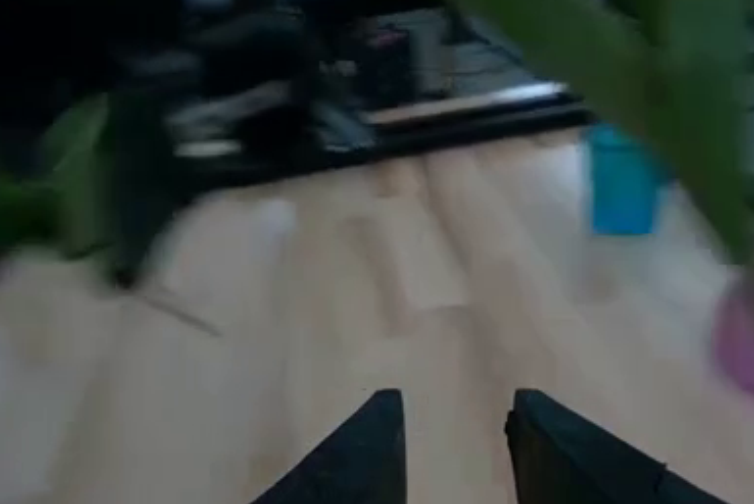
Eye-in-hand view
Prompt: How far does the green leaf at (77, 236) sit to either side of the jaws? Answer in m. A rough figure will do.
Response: Close to 0.12 m to the left.

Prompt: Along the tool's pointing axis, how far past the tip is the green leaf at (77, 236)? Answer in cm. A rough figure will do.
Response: 11 cm from the fingertips.

